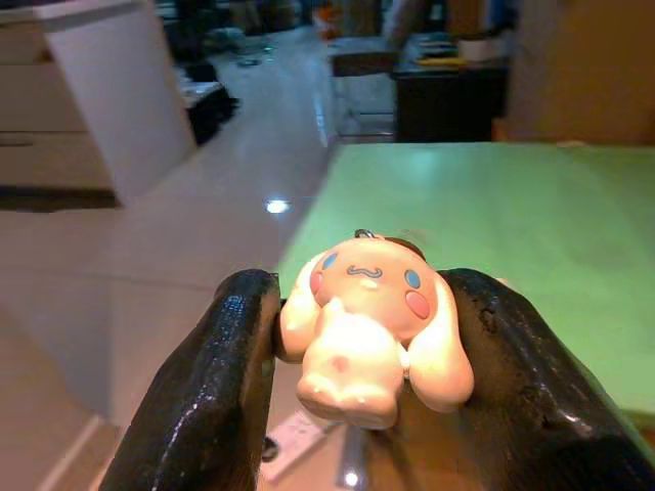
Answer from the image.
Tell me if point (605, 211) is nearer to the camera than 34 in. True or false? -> true
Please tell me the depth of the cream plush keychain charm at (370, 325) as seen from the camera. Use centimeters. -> ~8.0 cm
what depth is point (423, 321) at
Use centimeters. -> ~8.2 cm
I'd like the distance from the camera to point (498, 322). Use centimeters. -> ~7.3 cm
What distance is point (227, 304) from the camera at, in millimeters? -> ~78 mm
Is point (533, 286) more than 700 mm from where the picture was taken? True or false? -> false
